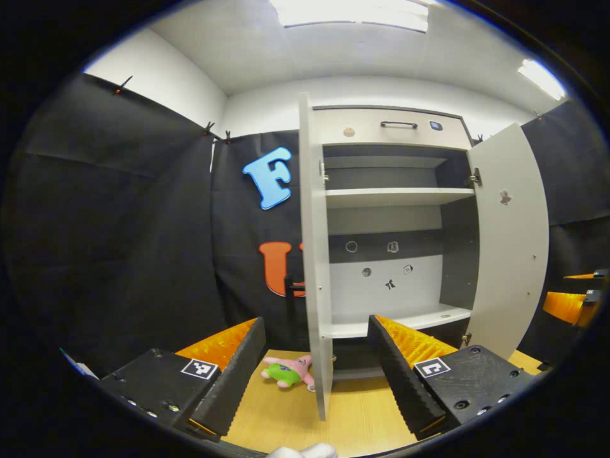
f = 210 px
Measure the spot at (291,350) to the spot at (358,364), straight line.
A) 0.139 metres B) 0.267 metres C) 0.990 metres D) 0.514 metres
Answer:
D) 0.514 metres
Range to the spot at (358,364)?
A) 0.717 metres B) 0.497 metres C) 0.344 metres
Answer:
B) 0.497 metres
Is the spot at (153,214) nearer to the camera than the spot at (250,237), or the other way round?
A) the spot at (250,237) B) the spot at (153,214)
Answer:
B) the spot at (153,214)
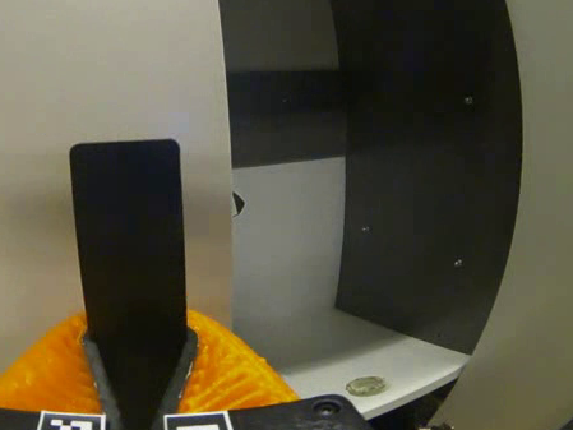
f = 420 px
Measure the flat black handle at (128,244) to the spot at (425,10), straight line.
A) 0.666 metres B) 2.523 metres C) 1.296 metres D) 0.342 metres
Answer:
D) 0.342 metres
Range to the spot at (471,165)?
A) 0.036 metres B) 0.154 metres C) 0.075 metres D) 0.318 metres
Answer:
D) 0.318 metres
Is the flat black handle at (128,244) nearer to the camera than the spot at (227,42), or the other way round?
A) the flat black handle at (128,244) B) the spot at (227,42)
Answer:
A) the flat black handle at (128,244)
